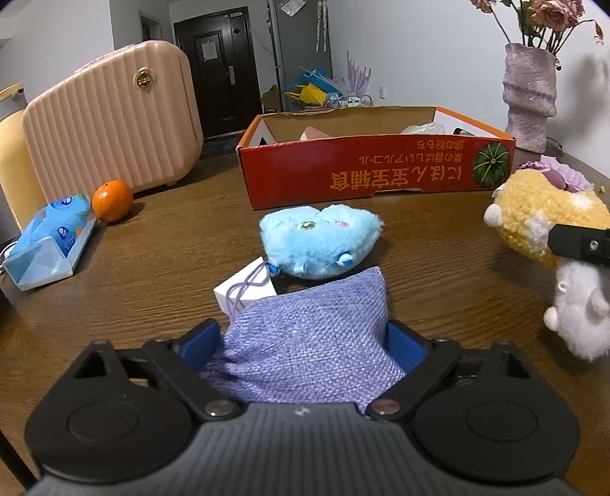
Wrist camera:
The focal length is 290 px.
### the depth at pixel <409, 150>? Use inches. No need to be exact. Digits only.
10

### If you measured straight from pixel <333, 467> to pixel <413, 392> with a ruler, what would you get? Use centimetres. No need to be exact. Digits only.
3

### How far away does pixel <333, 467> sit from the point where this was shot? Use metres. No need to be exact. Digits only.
0.04

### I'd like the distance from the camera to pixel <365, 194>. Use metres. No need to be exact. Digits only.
0.30

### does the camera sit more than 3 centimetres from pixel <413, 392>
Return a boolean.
True

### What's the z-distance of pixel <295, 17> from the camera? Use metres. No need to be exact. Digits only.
2.09

